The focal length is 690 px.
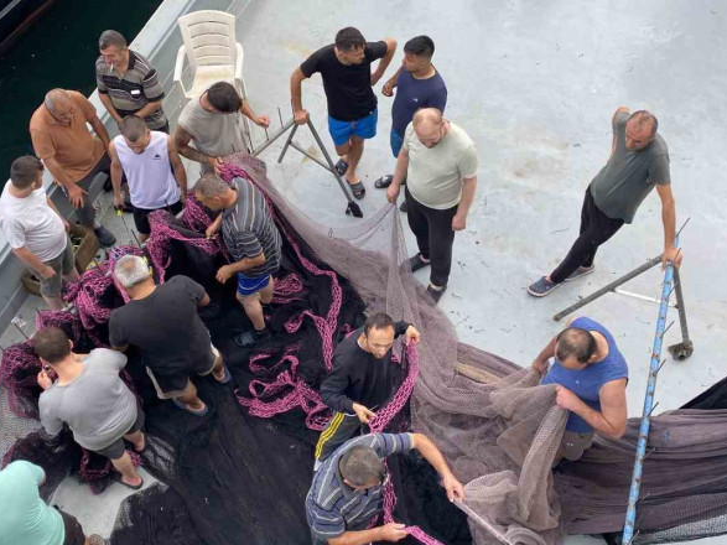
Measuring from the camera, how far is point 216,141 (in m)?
4.54

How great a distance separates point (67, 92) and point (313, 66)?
1.60 m

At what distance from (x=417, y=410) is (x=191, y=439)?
4.30ft

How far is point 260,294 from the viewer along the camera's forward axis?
4.28 metres

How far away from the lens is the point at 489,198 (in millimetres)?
5201

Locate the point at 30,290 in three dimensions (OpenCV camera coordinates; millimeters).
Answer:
(-2278, 123, 4606)

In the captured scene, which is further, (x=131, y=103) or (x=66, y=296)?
(x=131, y=103)

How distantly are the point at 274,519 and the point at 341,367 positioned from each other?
1.02 meters

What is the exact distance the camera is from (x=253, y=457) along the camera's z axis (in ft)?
12.7

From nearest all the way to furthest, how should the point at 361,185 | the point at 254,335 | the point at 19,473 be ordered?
the point at 19,473, the point at 254,335, the point at 361,185

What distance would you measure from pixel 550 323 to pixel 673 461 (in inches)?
56.0

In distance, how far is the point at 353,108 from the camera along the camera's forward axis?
15.7ft

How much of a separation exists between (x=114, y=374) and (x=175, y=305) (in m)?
0.44

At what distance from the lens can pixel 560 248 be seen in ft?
16.2

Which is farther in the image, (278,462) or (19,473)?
(278,462)

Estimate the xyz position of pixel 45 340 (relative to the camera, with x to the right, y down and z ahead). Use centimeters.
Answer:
(-141, 30, 298)

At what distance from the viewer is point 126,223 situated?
510cm

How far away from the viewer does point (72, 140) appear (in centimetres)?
440

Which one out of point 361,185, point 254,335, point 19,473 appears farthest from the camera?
point 361,185

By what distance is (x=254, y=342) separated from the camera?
14.2 ft

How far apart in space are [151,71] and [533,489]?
3.62 meters

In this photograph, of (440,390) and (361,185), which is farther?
(361,185)

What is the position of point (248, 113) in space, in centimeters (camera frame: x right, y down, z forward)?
(-79, -109, 470)
